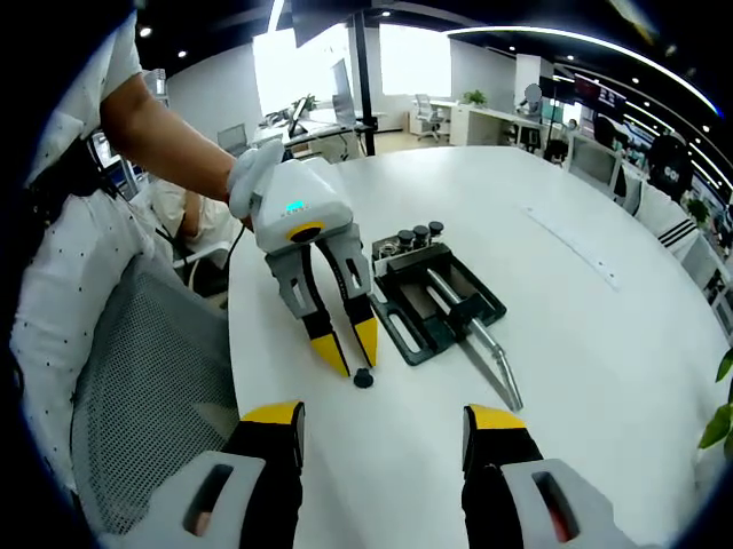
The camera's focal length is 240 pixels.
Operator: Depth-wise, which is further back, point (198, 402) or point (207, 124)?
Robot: Point (207, 124)
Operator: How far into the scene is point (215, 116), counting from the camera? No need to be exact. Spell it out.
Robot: Two hundred fifty-six centimetres
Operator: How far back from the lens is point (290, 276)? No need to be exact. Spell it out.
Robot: Twenty centimetres
